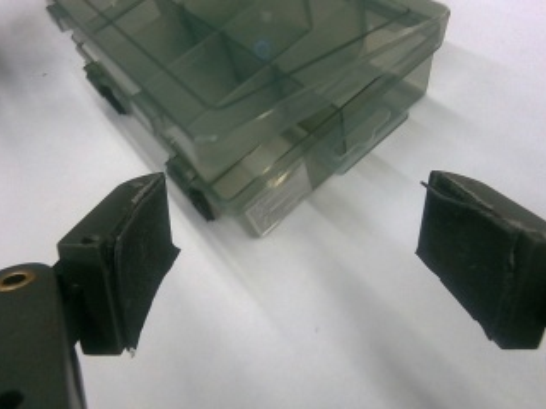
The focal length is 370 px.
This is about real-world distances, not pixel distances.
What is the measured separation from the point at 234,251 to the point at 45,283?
4.72 inches

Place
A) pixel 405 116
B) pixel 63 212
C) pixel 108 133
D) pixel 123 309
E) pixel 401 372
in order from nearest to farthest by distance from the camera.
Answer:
pixel 123 309, pixel 401 372, pixel 405 116, pixel 63 212, pixel 108 133

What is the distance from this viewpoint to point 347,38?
0.20 metres

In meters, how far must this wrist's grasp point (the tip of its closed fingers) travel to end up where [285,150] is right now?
0.06

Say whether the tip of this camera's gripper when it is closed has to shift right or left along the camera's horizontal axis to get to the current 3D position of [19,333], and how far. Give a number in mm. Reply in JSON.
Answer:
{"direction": "left", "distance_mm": 46}

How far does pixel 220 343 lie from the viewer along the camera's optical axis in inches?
6.38

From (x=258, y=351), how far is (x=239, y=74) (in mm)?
159

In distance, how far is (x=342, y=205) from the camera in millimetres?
185

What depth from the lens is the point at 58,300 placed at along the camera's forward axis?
6.3 cm

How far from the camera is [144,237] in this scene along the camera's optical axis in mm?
83

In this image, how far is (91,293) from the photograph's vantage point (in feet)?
0.23

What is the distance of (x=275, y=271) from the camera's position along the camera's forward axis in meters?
0.17

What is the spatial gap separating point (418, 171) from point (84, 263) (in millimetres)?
160

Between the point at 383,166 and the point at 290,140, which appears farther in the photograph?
the point at 383,166

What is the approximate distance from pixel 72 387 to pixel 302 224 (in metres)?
0.14

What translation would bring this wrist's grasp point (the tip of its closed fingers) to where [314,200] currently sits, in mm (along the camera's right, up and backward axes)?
(14, 9, -77)

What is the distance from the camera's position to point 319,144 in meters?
0.16

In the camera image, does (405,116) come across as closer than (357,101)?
No

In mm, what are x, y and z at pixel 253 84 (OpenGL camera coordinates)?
(-10, 58, -180)

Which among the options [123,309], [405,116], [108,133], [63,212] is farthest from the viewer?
[108,133]

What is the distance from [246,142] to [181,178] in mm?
45

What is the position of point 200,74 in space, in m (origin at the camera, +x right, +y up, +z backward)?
(-0.043, 0.076, -0.216)

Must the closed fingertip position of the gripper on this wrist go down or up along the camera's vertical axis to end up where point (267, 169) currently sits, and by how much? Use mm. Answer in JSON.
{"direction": "up", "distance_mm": 21}

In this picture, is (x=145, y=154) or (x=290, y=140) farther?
(x=145, y=154)

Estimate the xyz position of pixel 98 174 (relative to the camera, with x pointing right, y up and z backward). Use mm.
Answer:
(-111, 19, -233)

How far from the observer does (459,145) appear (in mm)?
186

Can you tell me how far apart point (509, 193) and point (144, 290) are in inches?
6.37
